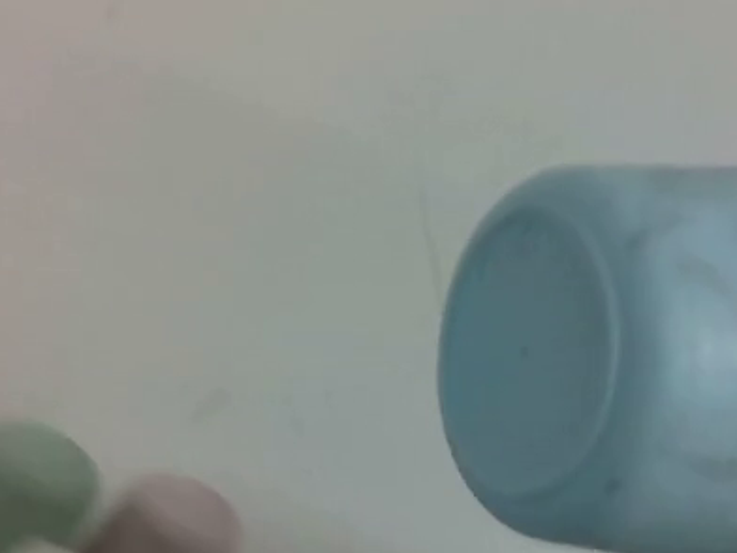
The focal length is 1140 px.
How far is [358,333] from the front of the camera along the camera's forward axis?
2.140 feet

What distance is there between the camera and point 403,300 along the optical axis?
0.650m

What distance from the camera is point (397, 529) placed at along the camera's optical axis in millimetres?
726

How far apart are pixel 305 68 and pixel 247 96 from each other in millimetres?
32

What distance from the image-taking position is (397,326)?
65.7 cm

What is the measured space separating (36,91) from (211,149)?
0.275 ft

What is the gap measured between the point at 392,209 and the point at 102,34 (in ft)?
0.560

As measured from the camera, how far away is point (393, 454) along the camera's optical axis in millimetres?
697

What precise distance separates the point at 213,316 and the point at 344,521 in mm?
173

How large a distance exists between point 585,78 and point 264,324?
22.0 cm

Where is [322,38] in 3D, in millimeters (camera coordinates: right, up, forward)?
(-22, 116, 576)

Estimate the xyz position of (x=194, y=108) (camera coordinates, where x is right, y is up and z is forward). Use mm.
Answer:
(-84, 81, 572)

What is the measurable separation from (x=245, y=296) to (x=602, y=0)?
0.244m

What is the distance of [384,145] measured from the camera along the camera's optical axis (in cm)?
60.7

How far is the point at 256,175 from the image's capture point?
23.44 inches

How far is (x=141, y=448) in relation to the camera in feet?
2.117

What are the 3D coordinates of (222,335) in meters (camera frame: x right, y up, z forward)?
(-0.079, -0.033, 0.629)

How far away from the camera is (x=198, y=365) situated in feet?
2.078
